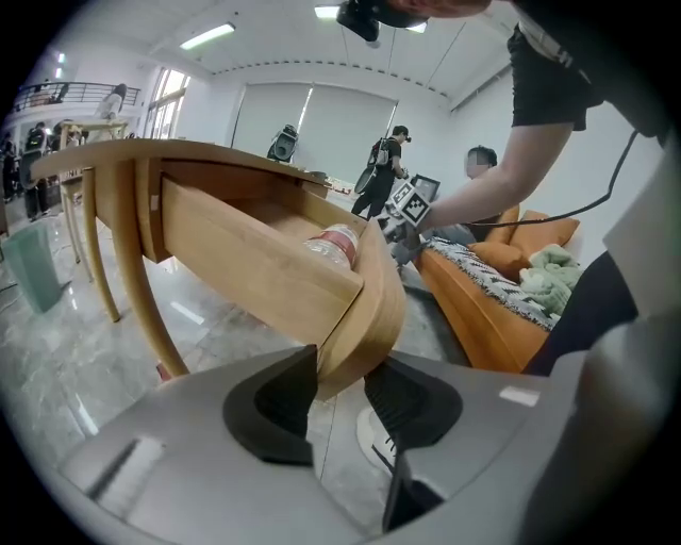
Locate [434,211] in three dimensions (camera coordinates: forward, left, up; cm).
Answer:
(33.9, -22.6, 13.6)

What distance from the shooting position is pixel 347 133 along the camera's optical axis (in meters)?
2.629

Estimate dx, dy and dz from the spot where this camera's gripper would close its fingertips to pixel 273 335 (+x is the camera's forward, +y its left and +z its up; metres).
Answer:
(0.357, 0.218, -0.163)

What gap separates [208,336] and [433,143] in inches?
147.28

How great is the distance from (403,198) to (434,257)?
1.767ft

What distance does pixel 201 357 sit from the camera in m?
0.323

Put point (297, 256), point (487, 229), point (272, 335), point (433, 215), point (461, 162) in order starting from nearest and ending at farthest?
point (297, 256), point (433, 215), point (272, 335), point (487, 229), point (461, 162)

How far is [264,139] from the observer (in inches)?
113.50

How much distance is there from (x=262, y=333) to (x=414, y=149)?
11.232 ft

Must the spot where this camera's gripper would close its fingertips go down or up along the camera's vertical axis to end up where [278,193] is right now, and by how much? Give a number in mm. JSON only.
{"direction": "up", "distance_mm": 270}

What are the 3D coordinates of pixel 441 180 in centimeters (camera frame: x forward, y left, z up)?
(227.2, -172.6, 150.4)

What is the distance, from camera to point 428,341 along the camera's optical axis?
25.68 inches

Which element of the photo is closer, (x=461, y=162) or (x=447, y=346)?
(x=447, y=346)

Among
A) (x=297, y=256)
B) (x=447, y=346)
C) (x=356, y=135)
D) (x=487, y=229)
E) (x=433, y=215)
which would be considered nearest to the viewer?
(x=297, y=256)

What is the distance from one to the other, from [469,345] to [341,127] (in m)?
3.797

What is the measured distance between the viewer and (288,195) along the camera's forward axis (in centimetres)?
42.0

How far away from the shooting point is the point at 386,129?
96.88 inches

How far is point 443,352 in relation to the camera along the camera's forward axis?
0.606 metres

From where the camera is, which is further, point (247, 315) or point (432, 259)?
point (432, 259)

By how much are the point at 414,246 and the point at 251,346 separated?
54.4 cm

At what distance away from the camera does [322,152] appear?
2.866 meters

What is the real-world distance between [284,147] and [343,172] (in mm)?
1230

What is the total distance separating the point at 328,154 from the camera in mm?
2869

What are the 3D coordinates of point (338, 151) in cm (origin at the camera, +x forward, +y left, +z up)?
(280.8, 2.3, 234.8)

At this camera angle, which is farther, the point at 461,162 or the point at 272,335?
the point at 461,162

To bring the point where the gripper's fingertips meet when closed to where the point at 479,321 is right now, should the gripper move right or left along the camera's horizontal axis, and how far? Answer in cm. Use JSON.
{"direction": "right", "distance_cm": 40.1}

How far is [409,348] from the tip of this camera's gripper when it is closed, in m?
0.623
